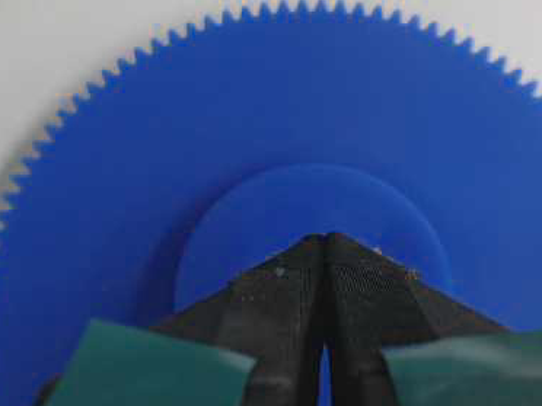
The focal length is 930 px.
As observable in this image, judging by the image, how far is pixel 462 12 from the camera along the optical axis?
25.4 centimetres

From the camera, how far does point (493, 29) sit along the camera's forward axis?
0.25 m

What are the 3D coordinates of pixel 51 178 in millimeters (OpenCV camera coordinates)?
(-51, -6, 217)

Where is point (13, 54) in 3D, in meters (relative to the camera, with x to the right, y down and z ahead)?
(-0.067, -0.039, 0.243)

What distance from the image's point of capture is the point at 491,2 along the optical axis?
0.839 feet

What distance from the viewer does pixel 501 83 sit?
226mm

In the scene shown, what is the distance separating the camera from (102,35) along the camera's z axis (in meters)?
0.25

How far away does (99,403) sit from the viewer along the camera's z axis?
0.08 meters

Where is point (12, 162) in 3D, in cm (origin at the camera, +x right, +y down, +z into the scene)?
(-6.5, -1.0, 23.5)

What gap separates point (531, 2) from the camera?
0.841 feet

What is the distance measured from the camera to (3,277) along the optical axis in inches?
8.24

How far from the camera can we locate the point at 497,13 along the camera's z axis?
255 millimetres
